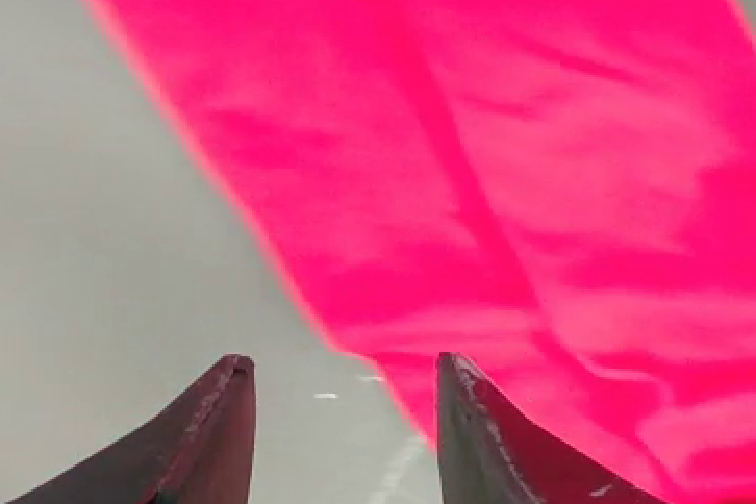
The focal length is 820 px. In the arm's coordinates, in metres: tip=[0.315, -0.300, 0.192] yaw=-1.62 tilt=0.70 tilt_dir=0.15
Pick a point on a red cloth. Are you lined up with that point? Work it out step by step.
Red cloth: at (432, 13)
Going straight down, the gripper lands at: (423, 237)
Error right in the image ≈ 0.002 m
Error up in the image ≈ 0.083 m
Image right, in the arm's axes = (cos(yaw), sin(yaw)) = (cos(-1.62), sin(-1.62)) = (-0.049, -0.999)
Image up, in the arm's axes = (-sin(yaw), cos(yaw)) = (0.999, -0.049)
Move = error right × image right + error up × image up = 0.002 × (-0.049, -0.999) + 0.083 × (0.999, -0.049) = (0.083, -0.006) m
Target = tip + move = (0.315, -0.300) + (0.083, -0.006) = (0.398, -0.306) m
Length of the move = √(0.083² + (-0.006)²) = 0.083 m
Lined up (within 0.02 m)? 0.083 ≥ 0.02, so no
